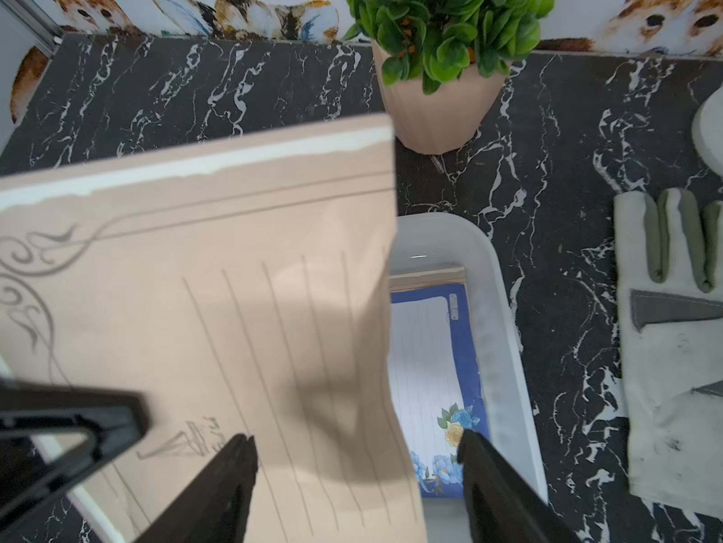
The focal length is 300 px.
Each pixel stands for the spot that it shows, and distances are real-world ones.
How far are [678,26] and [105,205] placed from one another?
553 millimetres

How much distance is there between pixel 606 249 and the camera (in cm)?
30.1

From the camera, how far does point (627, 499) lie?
0.810ft

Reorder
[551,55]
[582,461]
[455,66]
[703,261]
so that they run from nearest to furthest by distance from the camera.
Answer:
[455,66], [582,461], [703,261], [551,55]

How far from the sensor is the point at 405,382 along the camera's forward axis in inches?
11.19

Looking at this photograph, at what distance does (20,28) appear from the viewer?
50.9 cm

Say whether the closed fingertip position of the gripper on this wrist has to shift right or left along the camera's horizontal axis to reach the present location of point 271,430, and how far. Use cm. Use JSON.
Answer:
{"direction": "left", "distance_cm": 3.1}

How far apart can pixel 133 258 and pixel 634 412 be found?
1.181 ft

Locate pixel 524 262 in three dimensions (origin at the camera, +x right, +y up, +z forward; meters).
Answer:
(0.166, 0.008, 0.309)

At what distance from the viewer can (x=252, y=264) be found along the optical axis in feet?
0.274

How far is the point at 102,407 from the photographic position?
9.3 centimetres

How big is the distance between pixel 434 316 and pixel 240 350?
0.231 m

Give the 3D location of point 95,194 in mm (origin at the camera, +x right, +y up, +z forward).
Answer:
(-68, 18, 77)

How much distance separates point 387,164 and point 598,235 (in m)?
0.328

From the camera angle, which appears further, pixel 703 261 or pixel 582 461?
pixel 703 261

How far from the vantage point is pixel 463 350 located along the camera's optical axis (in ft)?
0.931

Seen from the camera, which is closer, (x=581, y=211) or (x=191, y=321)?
(x=191, y=321)

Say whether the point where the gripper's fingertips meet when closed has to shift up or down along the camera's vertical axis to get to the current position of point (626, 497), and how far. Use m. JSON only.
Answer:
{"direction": "down", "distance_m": 0.120}

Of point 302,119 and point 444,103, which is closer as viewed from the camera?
point 444,103

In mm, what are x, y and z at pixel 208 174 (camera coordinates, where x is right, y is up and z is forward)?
(-38, 22, 76)

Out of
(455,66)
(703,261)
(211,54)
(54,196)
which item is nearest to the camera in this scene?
(54,196)

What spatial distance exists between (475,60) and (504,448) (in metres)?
0.284

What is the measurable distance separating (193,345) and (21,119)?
2.185ft

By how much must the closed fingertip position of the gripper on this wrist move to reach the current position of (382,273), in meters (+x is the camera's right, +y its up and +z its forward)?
(0.006, 0.051, -0.012)

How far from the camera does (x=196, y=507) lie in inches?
2.55

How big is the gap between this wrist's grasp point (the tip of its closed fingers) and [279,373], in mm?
34

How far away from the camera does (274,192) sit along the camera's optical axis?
3.01 inches
